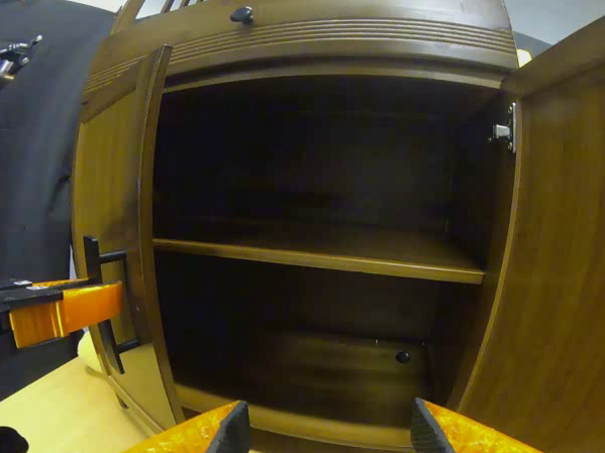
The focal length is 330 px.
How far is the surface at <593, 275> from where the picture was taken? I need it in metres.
0.119 metres
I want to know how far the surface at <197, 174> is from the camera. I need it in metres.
0.675 metres
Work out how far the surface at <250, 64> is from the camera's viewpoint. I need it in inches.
12.2 inches
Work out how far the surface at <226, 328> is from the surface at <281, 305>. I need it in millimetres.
142 millimetres
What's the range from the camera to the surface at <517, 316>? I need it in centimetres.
20.3 centimetres
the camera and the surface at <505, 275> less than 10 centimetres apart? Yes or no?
no
